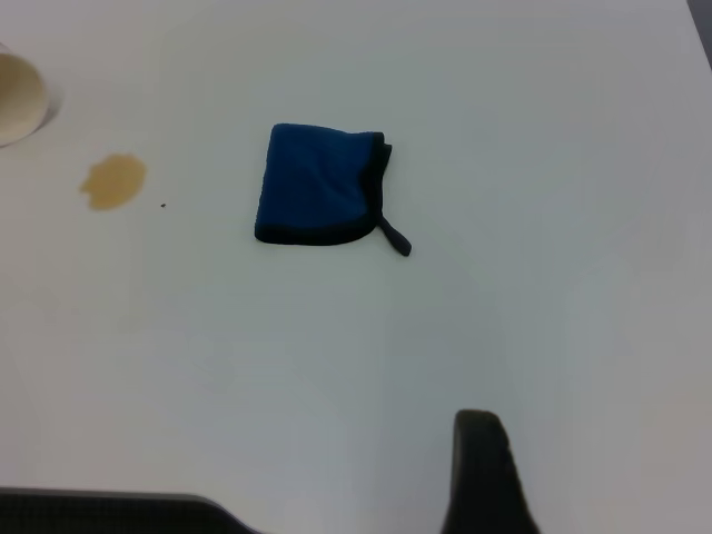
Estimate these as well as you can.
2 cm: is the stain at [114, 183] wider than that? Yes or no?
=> yes
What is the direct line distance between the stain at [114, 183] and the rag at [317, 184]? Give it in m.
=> 0.181 m
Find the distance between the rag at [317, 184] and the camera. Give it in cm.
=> 58.6 cm
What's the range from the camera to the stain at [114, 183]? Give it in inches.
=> 23.7 in
